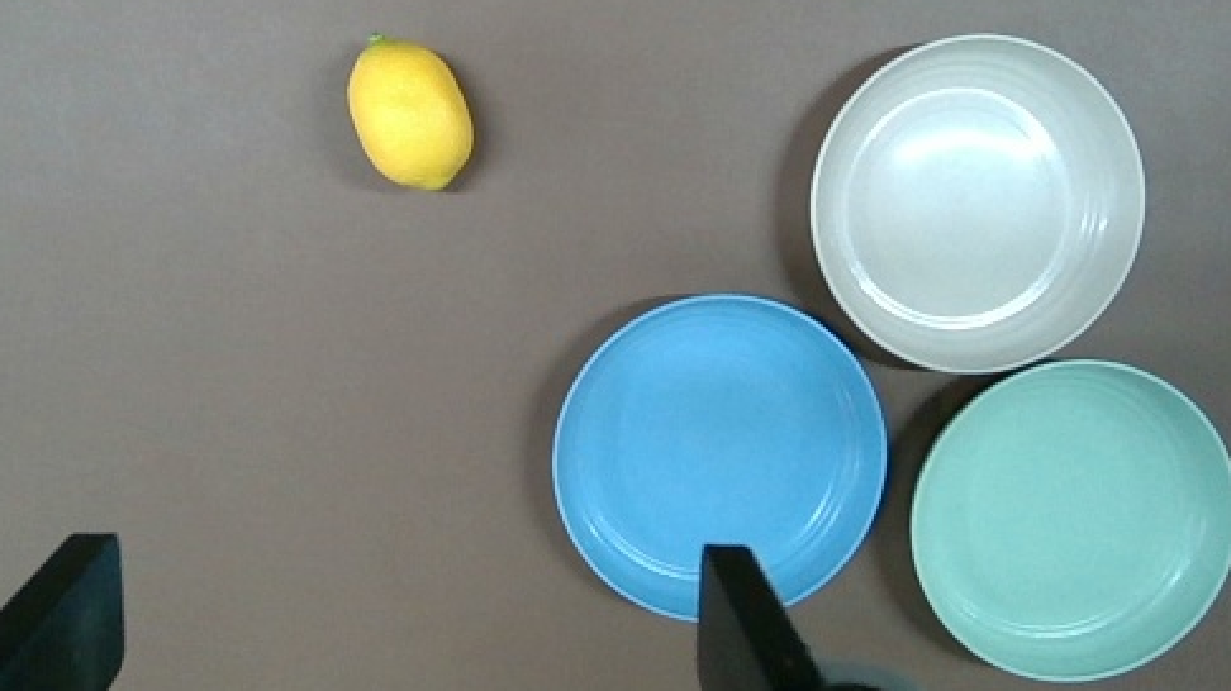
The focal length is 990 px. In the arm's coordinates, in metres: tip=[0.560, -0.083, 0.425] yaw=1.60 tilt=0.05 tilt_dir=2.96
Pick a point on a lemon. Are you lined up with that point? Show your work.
Lemon: at (406, 107)
Spot straight below the gripper: (451, 298)
Error right in the image ≈ -0.021 m
Error up in the image ≈ 0.111 m
Image right, in the arm's axes = (cos(yaw), sin(yaw)) = (cos(1.60), sin(1.60)) = (-0.029, 1.000)
Image up, in the arm's axes = (-sin(yaw), cos(yaw)) = (-1.000, -0.029)
Move = error right × image right + error up × image up = -0.021 × (-0.029, 1.000) + 0.111 × (-1.000, -0.029) = (-0.110, -0.024) m
New position = tip + move = (0.560, -0.083) + (-0.110, -0.024) = (0.450, -0.107) m
Distance to move = √((-0.110)² + (-0.024)²) = 0.113 m
Lined up (within 0.02 m)? 0.113 ≥ 0.02, so no
